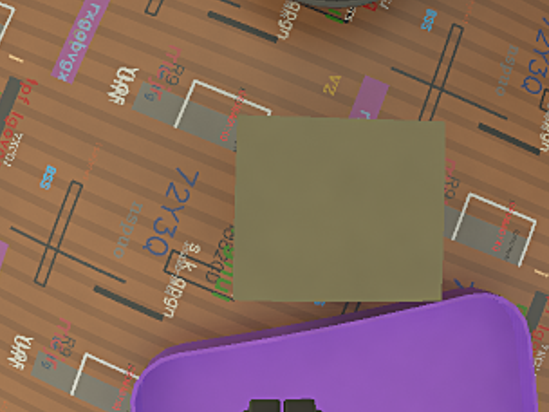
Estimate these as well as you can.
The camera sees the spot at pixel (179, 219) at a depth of 29.8 centimeters.
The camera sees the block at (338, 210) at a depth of 20.5 centimeters.
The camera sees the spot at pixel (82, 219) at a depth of 29.7 centimeters.
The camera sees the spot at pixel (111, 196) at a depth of 29.7 centimeters.
